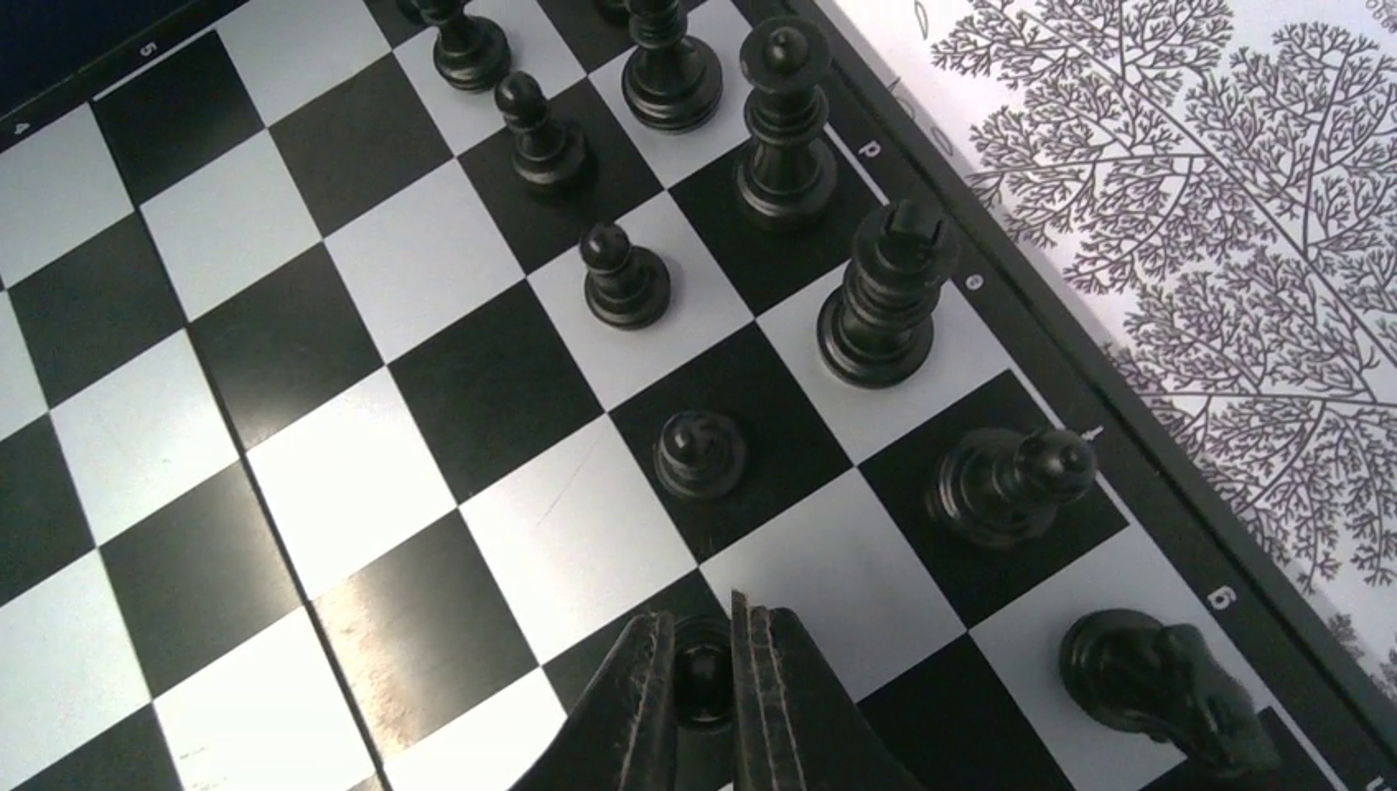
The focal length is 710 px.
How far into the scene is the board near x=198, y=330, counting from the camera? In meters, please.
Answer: Around 0.141 m.
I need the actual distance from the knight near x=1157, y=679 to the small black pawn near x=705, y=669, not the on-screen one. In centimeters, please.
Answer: About 6.0 cm apart.
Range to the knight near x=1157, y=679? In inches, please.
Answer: Somewhere near 3.6 in.
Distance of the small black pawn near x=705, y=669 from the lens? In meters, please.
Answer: Estimated at 0.086 m.
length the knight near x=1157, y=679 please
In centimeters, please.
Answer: I make the knight near x=1157, y=679 about 3.1 cm.
